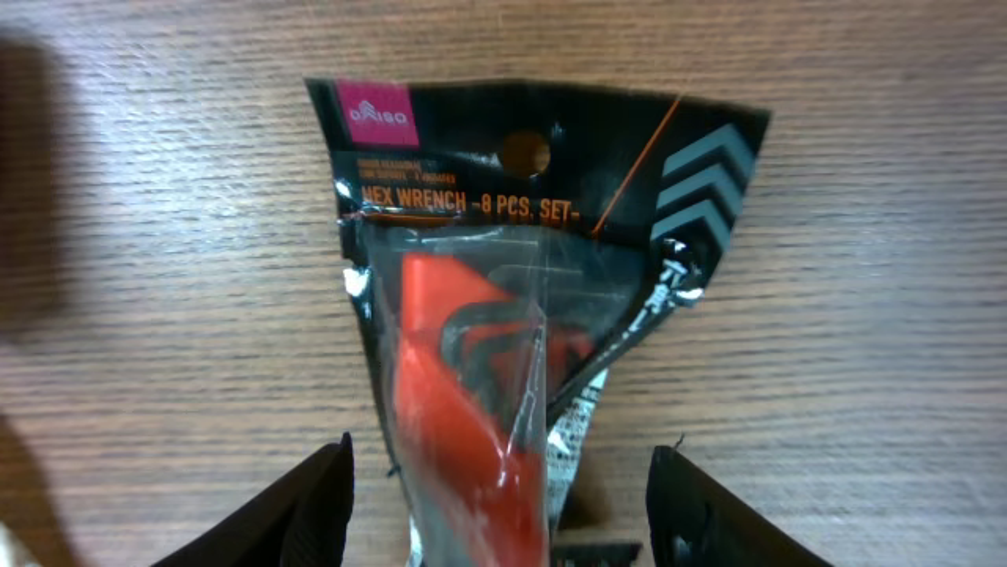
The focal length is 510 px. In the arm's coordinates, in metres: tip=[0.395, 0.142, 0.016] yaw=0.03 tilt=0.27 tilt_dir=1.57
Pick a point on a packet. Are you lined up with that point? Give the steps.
Packet: pixel (540, 196)
Spot straight below the gripper: (497, 466)
Offset right in the picture ~ 0.009 m
Offset up in the picture ~ 0.051 m
Picture right, in the arm's axes = (cos(yaw), sin(yaw)) = (cos(0.03), sin(0.03)) = (1.000, 0.030)
Picture up, in the arm's axes = (-sin(yaw), cos(yaw)) = (-0.030, 1.000)
Move = offset right * picture right + offset up * picture up = 0.009 * (1.000, 0.030) + 0.051 * (-0.030, 1.000) = (0.007, 0.051) m
Target = tip + move = (0.395, 0.142) + (0.007, 0.051) = (0.402, 0.193) m
Distance to move = sqrt(0.007**2 + 0.051**2) = 0.051 m
Lined up (within 0.02 m)? 0.051 >= 0.02, so no
